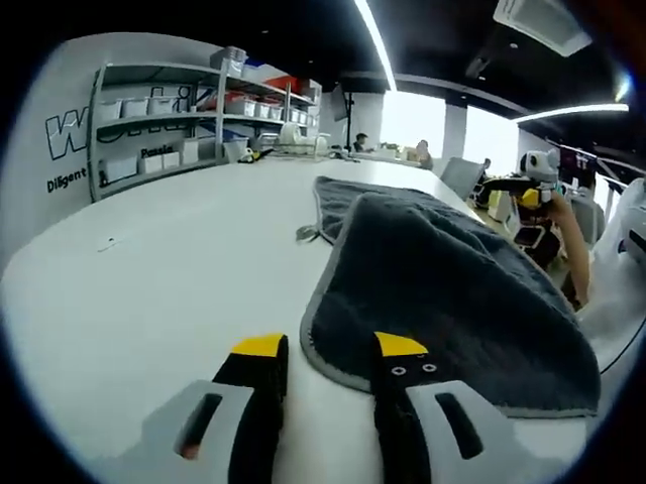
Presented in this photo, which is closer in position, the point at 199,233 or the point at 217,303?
the point at 217,303

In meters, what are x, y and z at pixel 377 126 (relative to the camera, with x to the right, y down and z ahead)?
(1.464, -3.397, 5.560)

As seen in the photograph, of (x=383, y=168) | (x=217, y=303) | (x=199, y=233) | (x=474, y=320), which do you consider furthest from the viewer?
(x=383, y=168)

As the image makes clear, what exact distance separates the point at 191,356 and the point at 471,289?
0.200 meters

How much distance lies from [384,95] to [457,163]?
578.0 cm

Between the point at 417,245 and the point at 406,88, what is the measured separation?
21.931ft

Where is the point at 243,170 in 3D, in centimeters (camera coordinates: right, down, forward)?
(-35.6, -29.9, 82.6)

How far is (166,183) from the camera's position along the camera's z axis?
25.29 inches

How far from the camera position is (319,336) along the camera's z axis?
0.114m

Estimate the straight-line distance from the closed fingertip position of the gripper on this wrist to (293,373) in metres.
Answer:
0.036

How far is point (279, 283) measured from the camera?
18.0cm

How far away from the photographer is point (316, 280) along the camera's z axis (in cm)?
18.9

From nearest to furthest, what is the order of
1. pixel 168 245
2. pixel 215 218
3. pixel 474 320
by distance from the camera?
pixel 474 320
pixel 168 245
pixel 215 218

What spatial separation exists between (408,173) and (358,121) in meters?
5.641

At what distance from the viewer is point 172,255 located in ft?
0.662

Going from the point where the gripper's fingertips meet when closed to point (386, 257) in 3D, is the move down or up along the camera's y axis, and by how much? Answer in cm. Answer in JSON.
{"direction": "up", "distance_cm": 3.9}

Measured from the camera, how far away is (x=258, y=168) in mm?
885

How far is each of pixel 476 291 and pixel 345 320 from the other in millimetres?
101

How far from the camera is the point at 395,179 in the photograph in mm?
802

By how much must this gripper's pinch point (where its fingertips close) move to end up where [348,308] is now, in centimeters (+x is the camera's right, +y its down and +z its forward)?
(1.6, -0.7, 0.9)

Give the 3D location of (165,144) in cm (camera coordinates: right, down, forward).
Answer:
(-201.4, -119.8, 187.2)

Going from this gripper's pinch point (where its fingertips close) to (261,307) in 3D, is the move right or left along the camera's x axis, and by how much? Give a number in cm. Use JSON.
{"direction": "left", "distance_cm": 4.7}

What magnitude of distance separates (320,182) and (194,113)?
2125 mm

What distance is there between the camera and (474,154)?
478.1cm

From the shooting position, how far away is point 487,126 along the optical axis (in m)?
4.266

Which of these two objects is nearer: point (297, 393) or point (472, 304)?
point (297, 393)

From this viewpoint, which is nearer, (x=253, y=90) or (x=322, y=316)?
(x=322, y=316)
